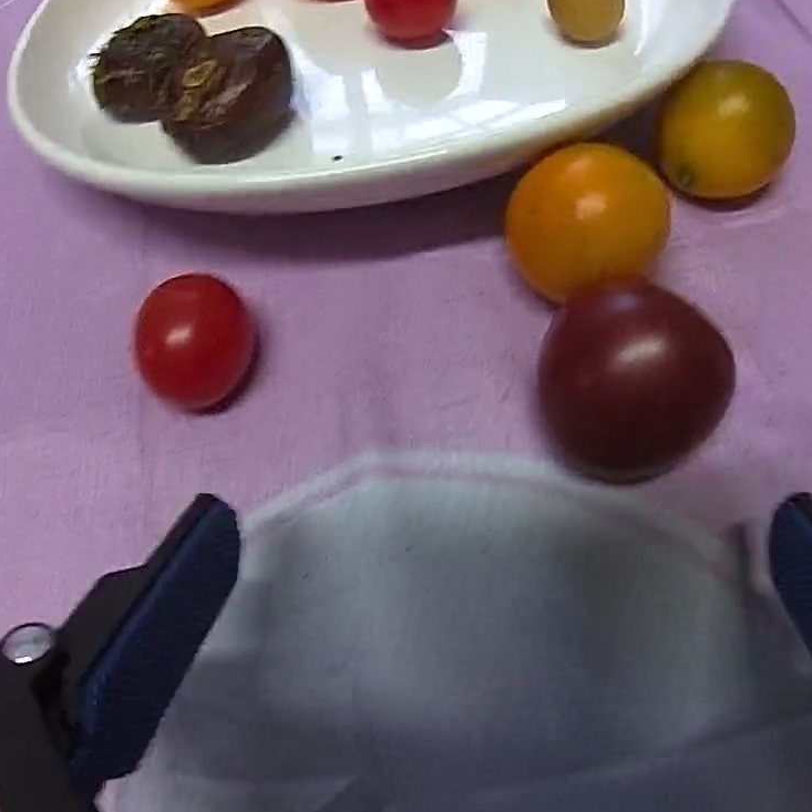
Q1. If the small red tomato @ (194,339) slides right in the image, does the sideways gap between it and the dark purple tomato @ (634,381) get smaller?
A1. yes

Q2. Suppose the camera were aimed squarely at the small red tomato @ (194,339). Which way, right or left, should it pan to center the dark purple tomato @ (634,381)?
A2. right

